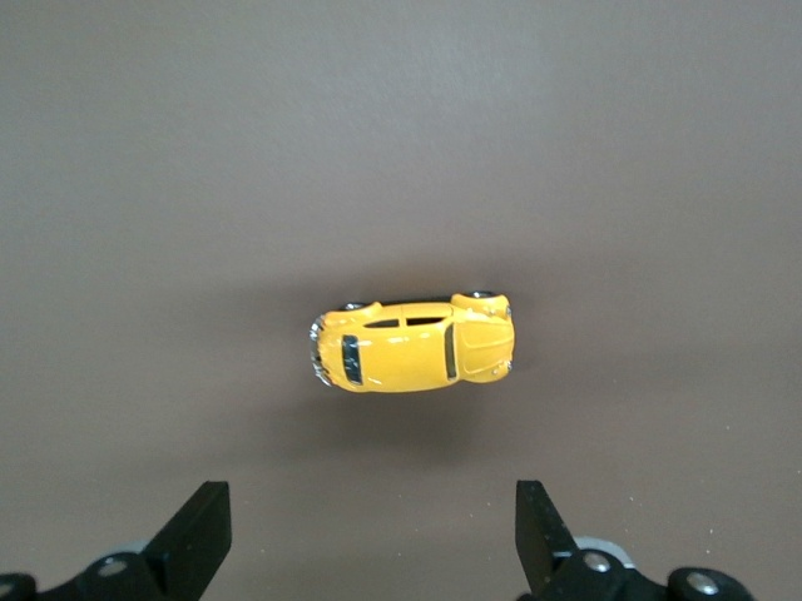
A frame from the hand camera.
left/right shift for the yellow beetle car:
Right: 13 millimetres
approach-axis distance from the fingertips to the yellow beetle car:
78 millimetres
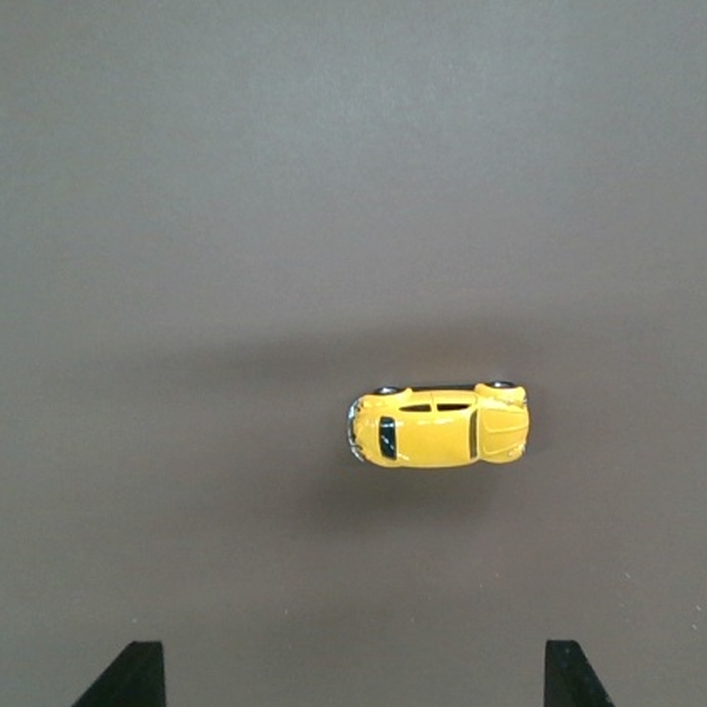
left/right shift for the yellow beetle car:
Right: 25 millimetres
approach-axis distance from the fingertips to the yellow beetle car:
210 millimetres
